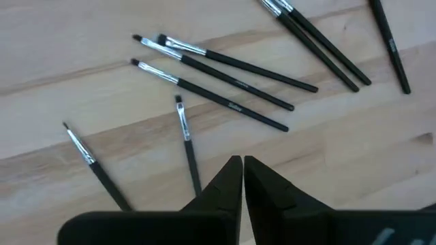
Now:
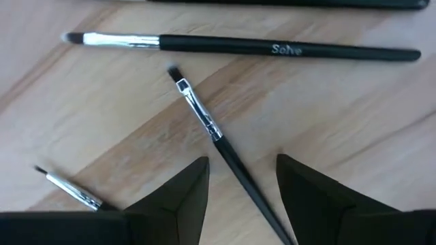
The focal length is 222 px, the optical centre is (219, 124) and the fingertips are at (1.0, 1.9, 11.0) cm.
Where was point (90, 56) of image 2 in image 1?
[137, 73]
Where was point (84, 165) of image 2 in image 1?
[95, 132]
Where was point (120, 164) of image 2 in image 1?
[121, 138]
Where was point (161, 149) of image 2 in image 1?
[150, 137]
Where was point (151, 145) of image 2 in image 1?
[145, 133]
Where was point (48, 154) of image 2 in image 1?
[72, 118]
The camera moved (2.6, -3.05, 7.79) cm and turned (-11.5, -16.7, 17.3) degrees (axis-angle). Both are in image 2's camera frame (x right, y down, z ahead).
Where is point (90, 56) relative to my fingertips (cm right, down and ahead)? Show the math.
Same point in image 1: (137, 73)
Lens distortion: small
Corrected for the turn = (137, 73) rotated by (11.5, 16.7, -17.3) degrees = (184, 47)
Parallax in x = 184 - 90 = 94 px
Pixels from centre = 184 - 219 = -35 px
Depth = (focal length * move right - pixels from centre * move ahead) / parallax = (222 * 2.6 - (-35) * 7.79) / 94 = (577.2 - (-272.65)) / 94 = 849.85 / 94 = 9.0 cm
Right of the camera = (x - centre x) * depth / focal length = (90 - 219) * 9.0 / 222 = -5.2 cm
Down from the camera = (y - centre y) * depth / focal length = (56 - 124) * 9.0 / 222 = -2.8 cm
From the fingertips = (right, down, depth) - fingertips = (-5.2, -2.8, 9.0) - (1.0, 1.9, 11.0) = (-6.2, -4.7, -2.0) cm
Between the fingers? no
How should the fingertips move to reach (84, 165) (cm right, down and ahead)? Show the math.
Same point in image 1: (95, 132)
Lens distortion: small
Corrected for the turn = (95, 132) rotated by (11.5, 16.7, -17.3) degrees = (170, 113)
Parallax in x = 170 - 84 = 86 px
Pixels from centre = 170 - 219 = -49 px
Depth = (focal length * move right - pixels from centre * move ahead) / parallax = (222 * 2.6 - (-49) * 7.79) / 86 = (577.2 - (-381.71)) / 86 = 958.91 / 86 = 11.2 cm
Right of the camera = (x - centre x) * depth / focal length = (84 - 219) * 11.2 / 222 = -6.8 cm
Down from the camera = (y - centre y) * depth / focal length = (165 - 124) * 11.2 / 222 = 2.1 cm
From the fingertips = (right, down, depth) - fingertips = (-6.8, 2.1, 11.2) - (1.0, 1.9, 11.0) = (-7.8, 0.2, 0.2) cm
Between the fingers? no
